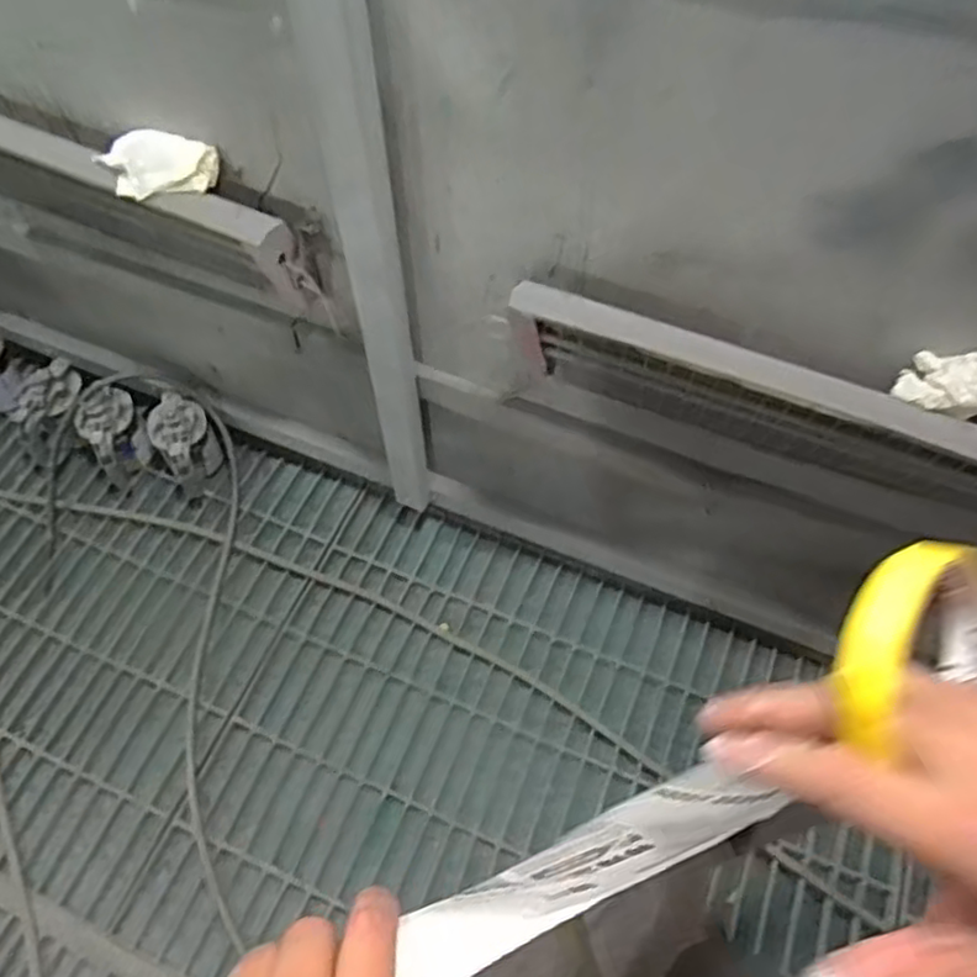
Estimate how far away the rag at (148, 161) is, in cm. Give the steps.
Opposite edges: (93, 162), (214, 146)
True size: about 14.9 cm
Size in pixels = sqrt((214 - 93)^2 + (162 - 146)^2) = 122 px
Focal length: about 790 px
Distance from the camera = focal length * true size / size in pixels = 790 * 14.9 / 122 = 96.5 cm
